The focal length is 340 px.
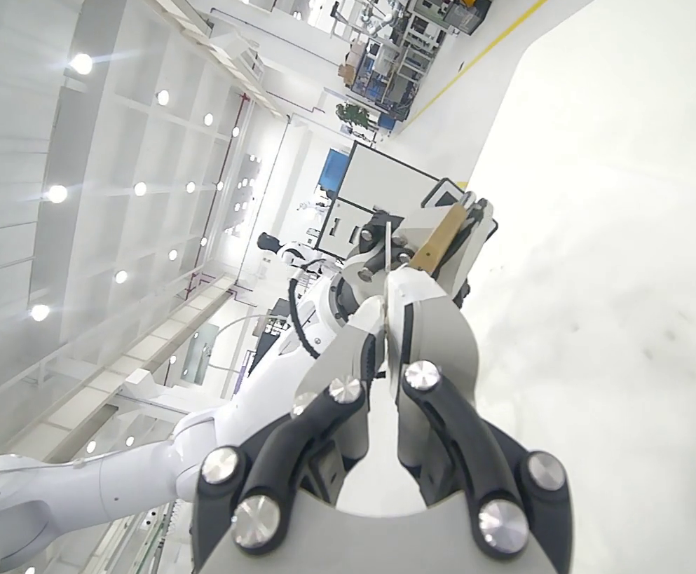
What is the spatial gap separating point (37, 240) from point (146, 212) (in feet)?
4.702

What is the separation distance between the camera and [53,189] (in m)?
2.970

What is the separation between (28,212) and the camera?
2.844 meters

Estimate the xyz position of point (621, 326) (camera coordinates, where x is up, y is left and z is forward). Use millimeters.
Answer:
(-26, -187, 215)

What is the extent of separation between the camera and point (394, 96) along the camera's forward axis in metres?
4.844

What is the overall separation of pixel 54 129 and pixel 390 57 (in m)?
4.021

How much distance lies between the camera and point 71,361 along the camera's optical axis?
389.3 centimetres

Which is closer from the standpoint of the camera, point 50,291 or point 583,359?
point 583,359

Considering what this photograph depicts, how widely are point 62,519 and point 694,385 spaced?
688mm

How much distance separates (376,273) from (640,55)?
0.314 meters

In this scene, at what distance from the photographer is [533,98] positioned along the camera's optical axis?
45.0 centimetres

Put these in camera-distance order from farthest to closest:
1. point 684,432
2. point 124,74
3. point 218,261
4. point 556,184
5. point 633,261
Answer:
point 218,261, point 124,74, point 556,184, point 633,261, point 684,432

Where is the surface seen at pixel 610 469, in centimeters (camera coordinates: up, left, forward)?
(-11.1, -16.1, 18.9)

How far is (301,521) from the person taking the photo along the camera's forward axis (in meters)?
0.061

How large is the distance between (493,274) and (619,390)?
0.214 meters

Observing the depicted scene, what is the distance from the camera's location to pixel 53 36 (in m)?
2.406

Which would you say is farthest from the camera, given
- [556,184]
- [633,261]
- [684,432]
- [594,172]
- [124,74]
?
[124,74]

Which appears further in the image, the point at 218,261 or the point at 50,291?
the point at 218,261

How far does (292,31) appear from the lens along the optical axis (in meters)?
4.147

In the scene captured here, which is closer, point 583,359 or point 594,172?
point 583,359

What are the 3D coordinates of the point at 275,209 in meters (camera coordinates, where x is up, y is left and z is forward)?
(1.369, 1.210, 5.929)

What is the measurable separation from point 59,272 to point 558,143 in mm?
4345

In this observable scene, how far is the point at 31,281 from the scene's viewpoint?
311.2 cm
